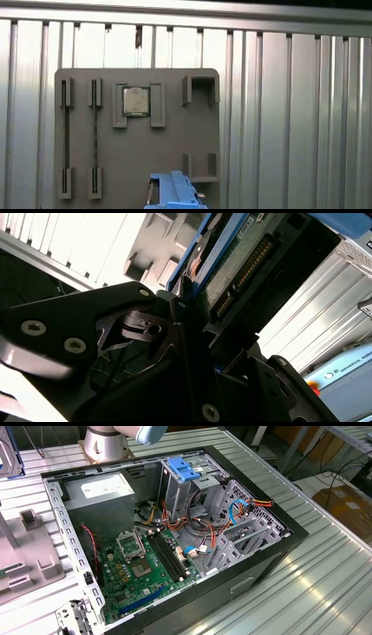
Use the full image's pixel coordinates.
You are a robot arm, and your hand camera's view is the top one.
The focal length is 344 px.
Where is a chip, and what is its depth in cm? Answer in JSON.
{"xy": [134, 101], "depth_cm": 42.5}
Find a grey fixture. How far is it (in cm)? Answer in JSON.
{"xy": [136, 168], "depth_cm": 43.1}
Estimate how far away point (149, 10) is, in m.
0.445
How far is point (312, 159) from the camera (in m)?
0.451
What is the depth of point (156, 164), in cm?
43.3
